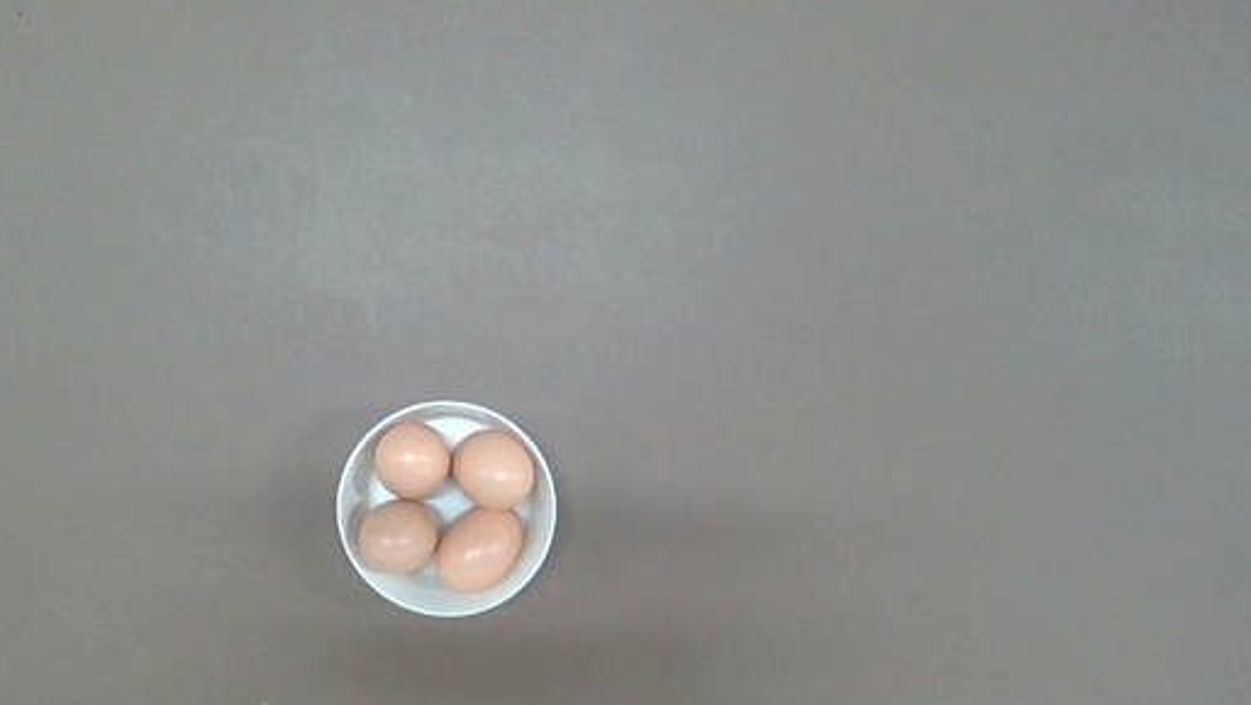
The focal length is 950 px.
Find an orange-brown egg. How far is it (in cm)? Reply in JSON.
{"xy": [398, 535], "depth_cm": 51.0}
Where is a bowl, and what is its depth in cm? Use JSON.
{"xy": [420, 591], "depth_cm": 53.0}
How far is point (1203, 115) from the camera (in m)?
0.523
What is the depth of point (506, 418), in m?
0.551
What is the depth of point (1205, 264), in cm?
53.6
